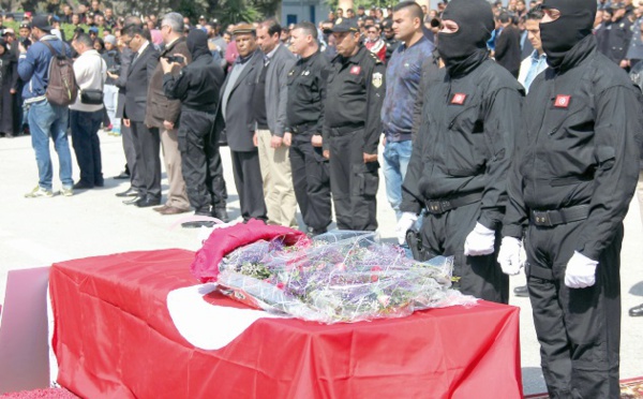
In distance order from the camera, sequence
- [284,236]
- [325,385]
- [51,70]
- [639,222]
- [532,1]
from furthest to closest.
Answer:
[532,1], [51,70], [639,222], [284,236], [325,385]

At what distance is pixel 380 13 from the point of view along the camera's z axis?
27844 millimetres

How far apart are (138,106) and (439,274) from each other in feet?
25.9

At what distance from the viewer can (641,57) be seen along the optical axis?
9695mm

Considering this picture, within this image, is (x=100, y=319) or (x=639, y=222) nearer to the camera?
(x=100, y=319)

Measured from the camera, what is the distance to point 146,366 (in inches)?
180

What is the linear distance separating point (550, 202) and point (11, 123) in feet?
52.0

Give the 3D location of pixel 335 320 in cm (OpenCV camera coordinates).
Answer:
(6, 46, 378)

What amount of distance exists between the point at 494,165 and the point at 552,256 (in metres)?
0.56

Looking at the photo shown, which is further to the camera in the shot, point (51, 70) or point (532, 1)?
point (532, 1)

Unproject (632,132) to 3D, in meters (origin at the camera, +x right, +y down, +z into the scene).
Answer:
(1.30, -0.28, 4.11)

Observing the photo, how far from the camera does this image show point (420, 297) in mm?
3930

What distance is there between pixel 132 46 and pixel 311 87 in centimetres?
335

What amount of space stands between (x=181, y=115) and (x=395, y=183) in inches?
120

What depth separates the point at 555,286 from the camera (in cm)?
439

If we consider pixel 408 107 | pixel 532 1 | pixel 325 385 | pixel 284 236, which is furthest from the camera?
pixel 532 1

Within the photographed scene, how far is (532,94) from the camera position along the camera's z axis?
452 centimetres

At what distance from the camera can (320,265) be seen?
13.6 feet

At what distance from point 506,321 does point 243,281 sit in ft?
3.58

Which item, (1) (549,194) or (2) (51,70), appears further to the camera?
(2) (51,70)

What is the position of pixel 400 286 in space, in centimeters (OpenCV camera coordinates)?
(31, 35, 393)

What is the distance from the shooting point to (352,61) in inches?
336

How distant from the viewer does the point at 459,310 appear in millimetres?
3986
